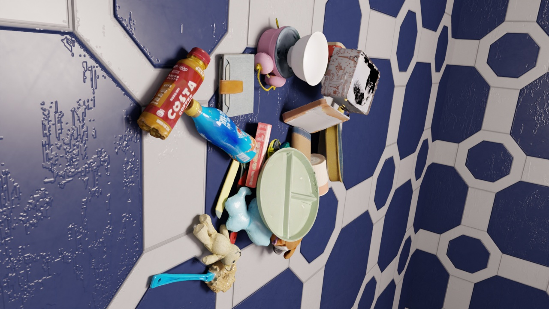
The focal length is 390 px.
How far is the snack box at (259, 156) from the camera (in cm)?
94.4
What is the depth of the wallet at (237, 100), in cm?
84.1
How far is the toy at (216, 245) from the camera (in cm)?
87.5
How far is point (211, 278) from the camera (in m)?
0.847
